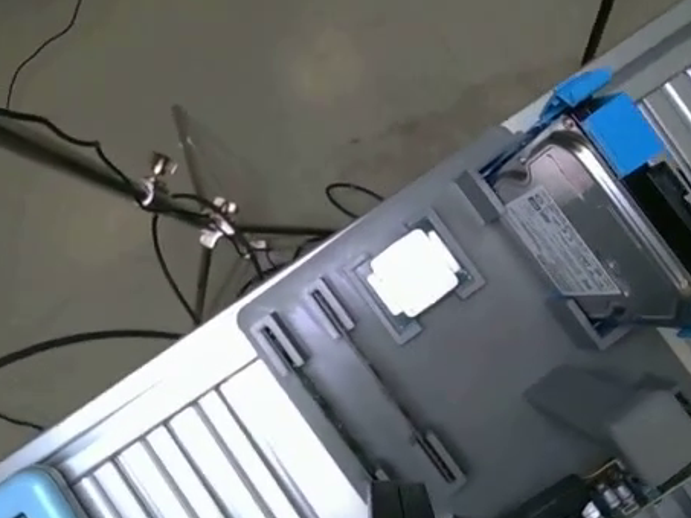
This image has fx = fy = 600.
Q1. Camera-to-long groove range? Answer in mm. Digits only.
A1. 361

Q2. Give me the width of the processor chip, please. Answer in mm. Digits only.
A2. 50

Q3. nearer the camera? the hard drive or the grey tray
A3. hard drive

